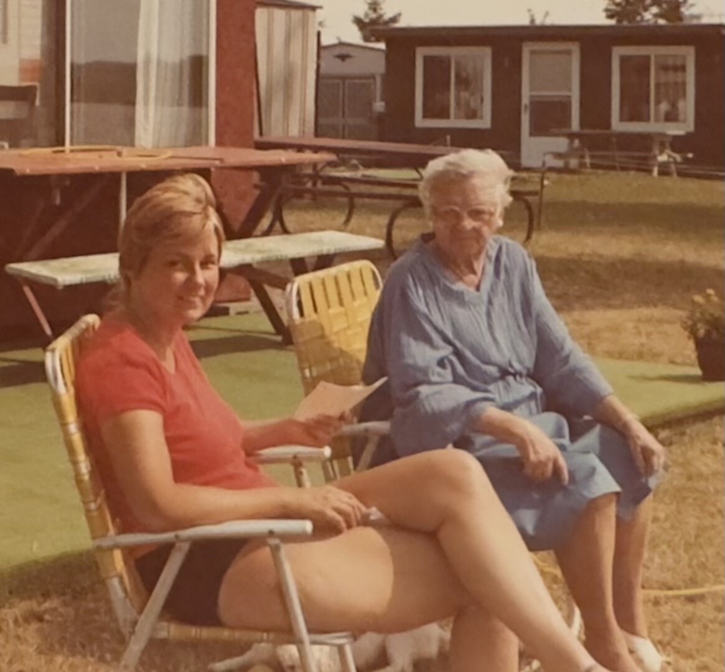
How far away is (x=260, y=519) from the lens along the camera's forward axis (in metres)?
2.49

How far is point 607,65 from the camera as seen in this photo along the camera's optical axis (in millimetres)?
24672

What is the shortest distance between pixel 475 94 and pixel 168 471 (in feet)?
75.5

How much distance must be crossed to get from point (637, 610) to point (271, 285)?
3.31m

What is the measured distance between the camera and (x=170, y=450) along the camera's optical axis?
8.33ft

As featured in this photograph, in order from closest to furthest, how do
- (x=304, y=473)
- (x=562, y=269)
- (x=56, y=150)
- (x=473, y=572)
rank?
1. (x=473, y=572)
2. (x=304, y=473)
3. (x=56, y=150)
4. (x=562, y=269)

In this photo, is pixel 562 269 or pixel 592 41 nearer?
pixel 562 269

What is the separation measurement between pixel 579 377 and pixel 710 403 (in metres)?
2.74

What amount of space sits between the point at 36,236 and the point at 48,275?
54.5 inches

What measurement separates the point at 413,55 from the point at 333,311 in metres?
21.9

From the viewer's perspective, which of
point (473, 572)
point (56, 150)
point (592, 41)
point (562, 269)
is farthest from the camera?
point (592, 41)

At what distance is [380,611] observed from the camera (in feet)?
8.39

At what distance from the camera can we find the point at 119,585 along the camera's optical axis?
2.60 meters

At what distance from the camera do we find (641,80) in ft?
80.9

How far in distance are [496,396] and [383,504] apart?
0.63 metres

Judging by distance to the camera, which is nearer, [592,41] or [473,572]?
[473,572]

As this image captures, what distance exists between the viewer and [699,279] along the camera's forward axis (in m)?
10.8

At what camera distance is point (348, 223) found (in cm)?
1285

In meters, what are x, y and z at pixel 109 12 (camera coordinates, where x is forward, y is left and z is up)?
(7.33, 1.15, 1.47)

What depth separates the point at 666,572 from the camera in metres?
4.23

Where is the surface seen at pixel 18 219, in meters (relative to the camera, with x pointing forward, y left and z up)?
(6.76, 1.44, 0.49)

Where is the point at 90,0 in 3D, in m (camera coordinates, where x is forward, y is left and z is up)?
(7.23, 1.22, 1.50)

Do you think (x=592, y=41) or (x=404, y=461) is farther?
(x=592, y=41)
